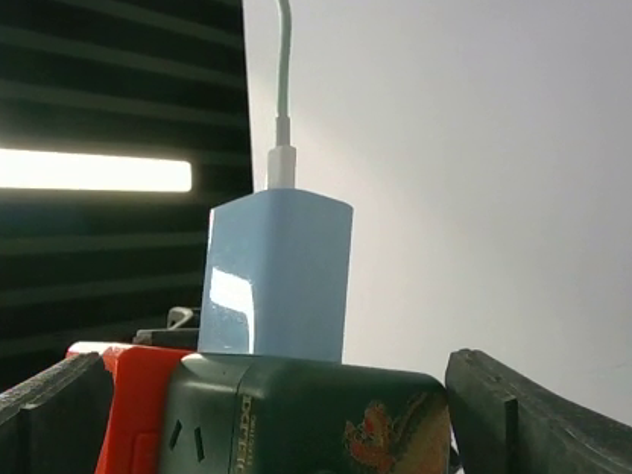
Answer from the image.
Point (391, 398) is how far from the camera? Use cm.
13.0 centimetres or so.
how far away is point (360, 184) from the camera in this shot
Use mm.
Maybe 783 millimetres.
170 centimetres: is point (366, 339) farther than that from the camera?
No
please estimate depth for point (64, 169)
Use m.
About 2.114 metres.
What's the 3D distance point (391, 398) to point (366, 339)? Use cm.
67.2 centimetres
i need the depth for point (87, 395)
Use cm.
Depth: 13.0 centimetres.
